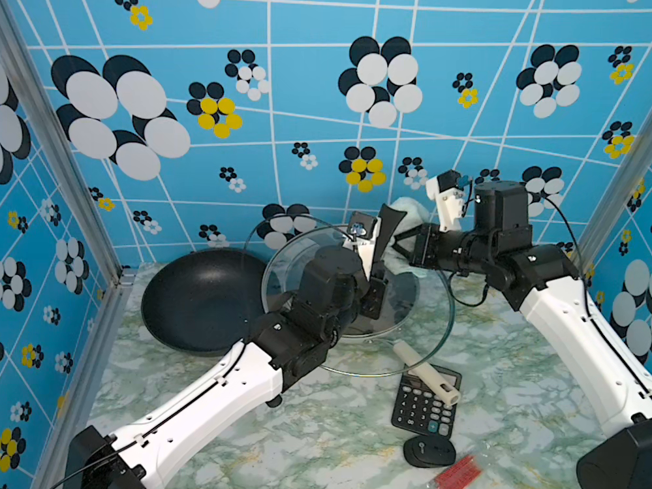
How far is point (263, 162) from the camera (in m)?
1.04
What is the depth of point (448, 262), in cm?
69.7
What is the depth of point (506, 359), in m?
1.06
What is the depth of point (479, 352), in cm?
107.9
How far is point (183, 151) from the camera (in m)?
1.01
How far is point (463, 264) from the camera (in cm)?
68.1
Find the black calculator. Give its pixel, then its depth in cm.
(420, 397), 97.5 cm
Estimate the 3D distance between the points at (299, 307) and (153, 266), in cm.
79.6
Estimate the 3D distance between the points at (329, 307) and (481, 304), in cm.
26.4
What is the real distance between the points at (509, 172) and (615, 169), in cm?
22.3
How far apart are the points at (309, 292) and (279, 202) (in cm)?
62.5
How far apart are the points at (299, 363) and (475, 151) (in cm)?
71.7
